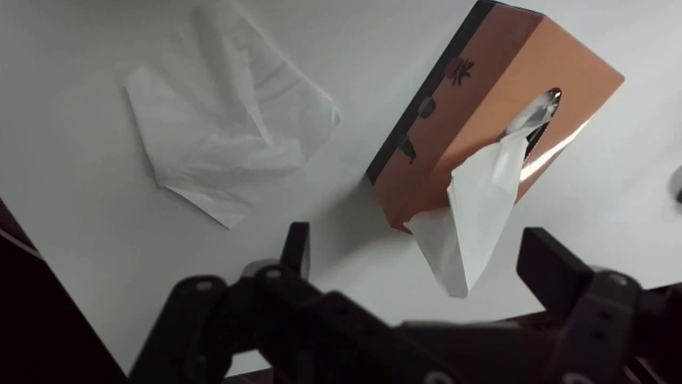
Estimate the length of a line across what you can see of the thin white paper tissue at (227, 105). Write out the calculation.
True size ≈ 21.2 cm
Endpoints: (155, 177), (282, 52)
Apparent size = √((282 - 155)² + (177 - 52)²) = 178 px
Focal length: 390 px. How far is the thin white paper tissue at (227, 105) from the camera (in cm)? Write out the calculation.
Depth = focal length · true size / apparent size = 390 · 21.2 / 178 = 46.4 cm
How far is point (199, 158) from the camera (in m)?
0.460
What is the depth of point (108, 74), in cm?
40.4
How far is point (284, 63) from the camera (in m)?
0.423
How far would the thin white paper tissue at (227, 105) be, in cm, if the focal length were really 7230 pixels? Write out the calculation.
Depth = focal length · true size / apparent size = 7230 · 21.2 / 178 = 861.1 cm
